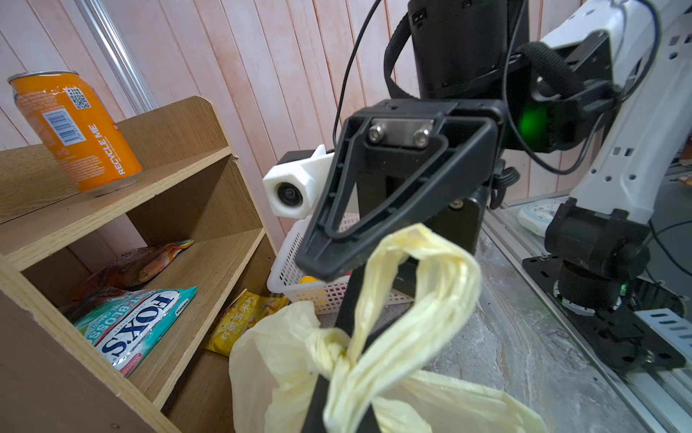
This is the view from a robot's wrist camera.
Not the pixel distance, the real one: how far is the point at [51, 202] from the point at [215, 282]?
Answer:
27.5 cm.
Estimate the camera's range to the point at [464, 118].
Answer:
9.4 cm.
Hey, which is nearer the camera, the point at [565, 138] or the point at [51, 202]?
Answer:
The point at [565, 138].
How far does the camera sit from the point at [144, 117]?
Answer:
39.6 cm.
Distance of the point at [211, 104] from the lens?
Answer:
38.3 cm.
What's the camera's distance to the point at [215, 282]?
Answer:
35.3 cm.
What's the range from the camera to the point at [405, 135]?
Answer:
10.4 cm.
